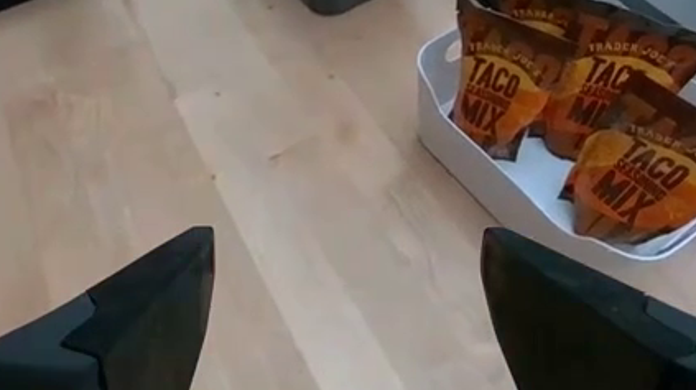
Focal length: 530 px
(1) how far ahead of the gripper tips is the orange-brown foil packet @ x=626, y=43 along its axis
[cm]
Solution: 23.3 centimeters
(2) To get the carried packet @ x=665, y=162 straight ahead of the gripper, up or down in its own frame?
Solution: down
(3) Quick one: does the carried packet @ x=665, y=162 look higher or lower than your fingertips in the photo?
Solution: higher
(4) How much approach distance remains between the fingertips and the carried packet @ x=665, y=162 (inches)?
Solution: 7.3 inches
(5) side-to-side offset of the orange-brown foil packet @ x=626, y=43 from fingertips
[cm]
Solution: right: 19.2 centimeters
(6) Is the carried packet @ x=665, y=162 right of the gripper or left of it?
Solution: right
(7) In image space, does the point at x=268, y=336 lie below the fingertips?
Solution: yes
